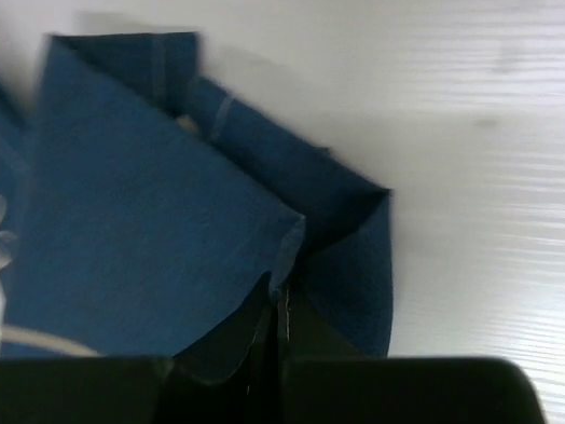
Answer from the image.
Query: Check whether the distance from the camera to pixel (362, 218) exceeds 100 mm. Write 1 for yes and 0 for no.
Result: 1
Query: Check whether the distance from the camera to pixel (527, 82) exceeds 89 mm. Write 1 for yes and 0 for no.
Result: 1
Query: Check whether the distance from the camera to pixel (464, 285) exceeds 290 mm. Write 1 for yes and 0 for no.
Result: 0
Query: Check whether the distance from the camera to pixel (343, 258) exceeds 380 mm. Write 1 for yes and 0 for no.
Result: 0
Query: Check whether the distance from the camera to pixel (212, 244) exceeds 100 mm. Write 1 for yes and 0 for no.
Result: 1
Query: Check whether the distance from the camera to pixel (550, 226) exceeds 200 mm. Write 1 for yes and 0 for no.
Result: 0
